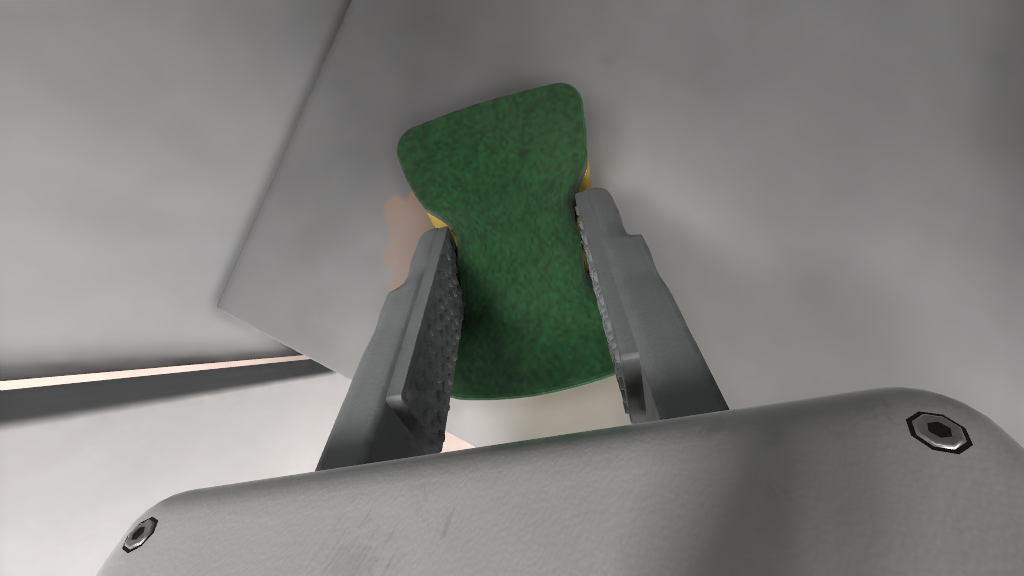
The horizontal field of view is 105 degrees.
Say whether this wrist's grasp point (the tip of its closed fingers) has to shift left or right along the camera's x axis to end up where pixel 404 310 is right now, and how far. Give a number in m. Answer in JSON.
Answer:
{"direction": "left", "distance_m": 0.029}

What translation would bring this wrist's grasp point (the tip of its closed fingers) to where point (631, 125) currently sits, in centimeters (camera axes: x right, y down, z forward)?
(4.4, -3.8, 0.8)

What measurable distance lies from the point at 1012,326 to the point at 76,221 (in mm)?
297

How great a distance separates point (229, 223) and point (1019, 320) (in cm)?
28.9

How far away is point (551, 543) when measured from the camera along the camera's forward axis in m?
0.039

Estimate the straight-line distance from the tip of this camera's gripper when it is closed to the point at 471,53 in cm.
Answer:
8.3

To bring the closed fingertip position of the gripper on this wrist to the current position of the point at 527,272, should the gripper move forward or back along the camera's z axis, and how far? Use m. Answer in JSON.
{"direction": "back", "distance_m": 0.023}

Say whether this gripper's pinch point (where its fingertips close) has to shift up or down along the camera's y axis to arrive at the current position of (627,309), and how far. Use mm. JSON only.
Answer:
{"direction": "down", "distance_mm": 29}

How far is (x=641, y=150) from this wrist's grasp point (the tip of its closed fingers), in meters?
0.055

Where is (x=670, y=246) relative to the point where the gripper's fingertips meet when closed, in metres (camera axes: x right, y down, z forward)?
(0.056, 0.009, 0.000)

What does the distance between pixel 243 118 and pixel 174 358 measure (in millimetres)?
109

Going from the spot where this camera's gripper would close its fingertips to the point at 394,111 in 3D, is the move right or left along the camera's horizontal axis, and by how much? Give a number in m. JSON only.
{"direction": "left", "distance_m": 0.054}

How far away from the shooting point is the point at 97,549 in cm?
17.0

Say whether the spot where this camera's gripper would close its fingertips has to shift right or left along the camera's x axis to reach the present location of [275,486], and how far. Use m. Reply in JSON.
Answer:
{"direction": "left", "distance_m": 0.035}

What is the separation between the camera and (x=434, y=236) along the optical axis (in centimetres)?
12.7

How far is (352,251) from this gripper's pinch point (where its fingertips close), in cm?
7.7

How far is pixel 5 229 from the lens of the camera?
4.45 inches

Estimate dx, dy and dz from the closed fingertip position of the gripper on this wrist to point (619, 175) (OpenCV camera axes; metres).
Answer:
(0.039, -0.019, 0.007)

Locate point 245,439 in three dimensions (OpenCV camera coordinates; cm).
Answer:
(-14.7, 8.4, 21.7)

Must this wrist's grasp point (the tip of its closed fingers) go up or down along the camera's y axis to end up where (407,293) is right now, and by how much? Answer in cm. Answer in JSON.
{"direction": "down", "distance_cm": 2.6}
